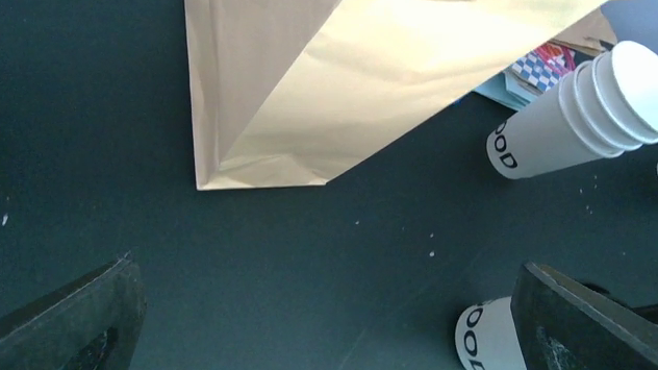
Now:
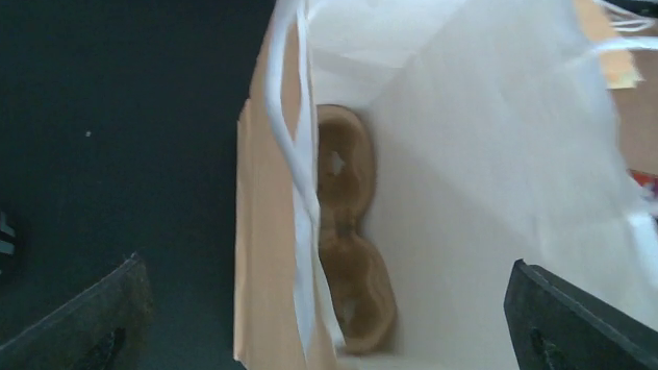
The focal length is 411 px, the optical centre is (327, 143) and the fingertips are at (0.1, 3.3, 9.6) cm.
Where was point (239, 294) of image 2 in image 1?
[198, 127]
